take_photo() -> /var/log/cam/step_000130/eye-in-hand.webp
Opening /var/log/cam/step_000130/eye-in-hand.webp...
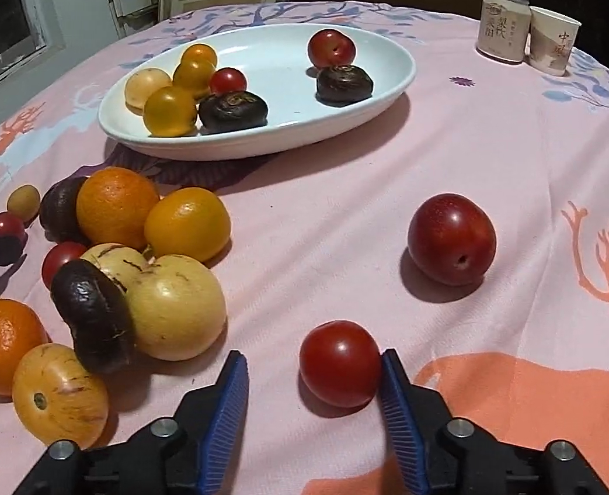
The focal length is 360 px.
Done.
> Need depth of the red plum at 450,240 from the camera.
5.2in.
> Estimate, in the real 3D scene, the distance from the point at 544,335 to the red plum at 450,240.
2.5in.
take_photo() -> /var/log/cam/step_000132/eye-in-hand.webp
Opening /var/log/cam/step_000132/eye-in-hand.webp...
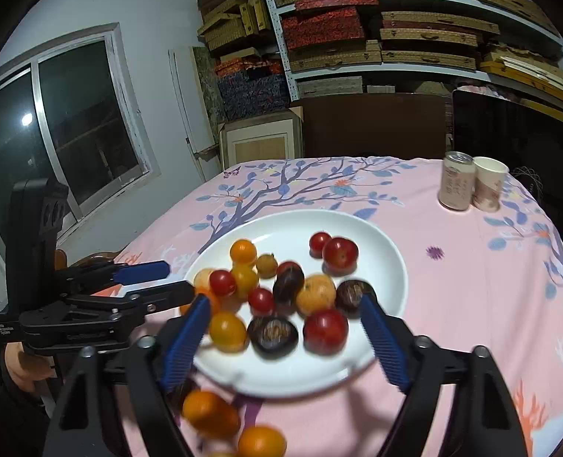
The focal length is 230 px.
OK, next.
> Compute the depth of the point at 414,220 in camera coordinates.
12.4in.
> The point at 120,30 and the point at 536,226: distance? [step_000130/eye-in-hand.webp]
67.9in.
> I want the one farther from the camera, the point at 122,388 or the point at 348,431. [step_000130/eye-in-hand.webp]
The point at 122,388.
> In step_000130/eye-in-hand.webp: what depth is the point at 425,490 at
2.2in.
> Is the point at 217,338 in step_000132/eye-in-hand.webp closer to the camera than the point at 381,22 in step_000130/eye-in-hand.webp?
Yes.
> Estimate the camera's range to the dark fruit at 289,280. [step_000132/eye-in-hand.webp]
8.4in.
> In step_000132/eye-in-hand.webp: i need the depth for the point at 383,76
38.1in.
